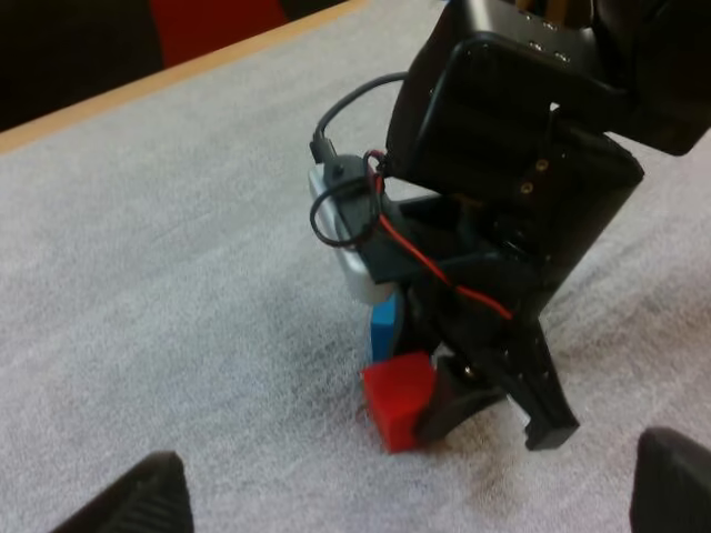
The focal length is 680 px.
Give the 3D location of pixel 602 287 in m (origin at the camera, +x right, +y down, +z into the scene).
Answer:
(0.152, 0.006, 0.444)

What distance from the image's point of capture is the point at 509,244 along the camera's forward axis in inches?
10.55

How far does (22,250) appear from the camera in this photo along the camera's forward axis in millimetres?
486

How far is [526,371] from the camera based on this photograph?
270 mm

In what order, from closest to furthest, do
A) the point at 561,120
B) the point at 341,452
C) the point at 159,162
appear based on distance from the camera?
the point at 561,120 < the point at 341,452 < the point at 159,162

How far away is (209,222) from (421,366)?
0.754 ft

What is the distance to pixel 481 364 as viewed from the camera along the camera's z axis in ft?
0.91

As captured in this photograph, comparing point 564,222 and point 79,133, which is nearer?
point 564,222

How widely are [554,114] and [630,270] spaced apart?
0.829ft

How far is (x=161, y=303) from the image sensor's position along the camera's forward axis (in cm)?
44.4

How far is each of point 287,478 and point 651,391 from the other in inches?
8.30

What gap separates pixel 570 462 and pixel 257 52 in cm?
47.7

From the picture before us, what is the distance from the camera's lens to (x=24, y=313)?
1.463 ft

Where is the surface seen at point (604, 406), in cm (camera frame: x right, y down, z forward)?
(13.2, 7.2, 38.3)

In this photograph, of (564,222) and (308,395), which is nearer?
(564,222)

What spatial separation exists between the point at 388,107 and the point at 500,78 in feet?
1.24

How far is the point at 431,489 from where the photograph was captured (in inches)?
14.00

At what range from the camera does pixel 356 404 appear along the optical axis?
38.3 centimetres

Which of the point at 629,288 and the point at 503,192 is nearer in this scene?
the point at 503,192

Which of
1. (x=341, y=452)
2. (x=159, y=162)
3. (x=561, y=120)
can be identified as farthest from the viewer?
(x=159, y=162)

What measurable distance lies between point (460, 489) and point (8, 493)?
0.24m

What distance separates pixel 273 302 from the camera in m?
0.43

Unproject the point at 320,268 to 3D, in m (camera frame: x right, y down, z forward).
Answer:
(-0.033, -0.007, 0.454)
